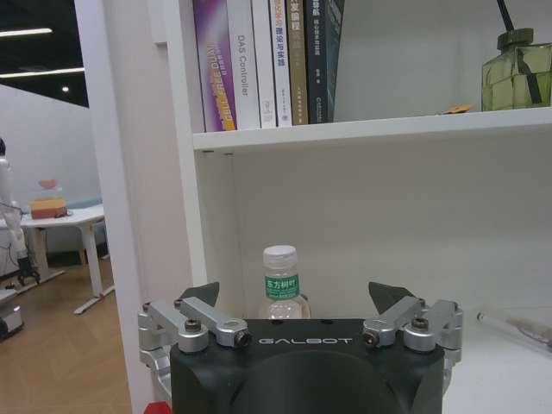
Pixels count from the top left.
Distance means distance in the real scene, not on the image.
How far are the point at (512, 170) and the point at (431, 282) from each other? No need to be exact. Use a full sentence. The distance of the point at (512, 170) from the point at (431, 282) is about 10 inches.
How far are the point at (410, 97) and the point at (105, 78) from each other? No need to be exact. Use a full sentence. The distance of the point at (410, 97) from the point at (105, 78) is about 22 inches.
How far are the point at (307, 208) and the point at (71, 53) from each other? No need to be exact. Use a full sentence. The distance of the point at (307, 208) from the point at (71, 53) is about 240 inches.
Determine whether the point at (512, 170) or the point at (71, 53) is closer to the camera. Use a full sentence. Of the point at (512, 170) and the point at (71, 53), nearest the camera position is the point at (512, 170).
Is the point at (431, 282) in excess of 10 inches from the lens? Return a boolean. true
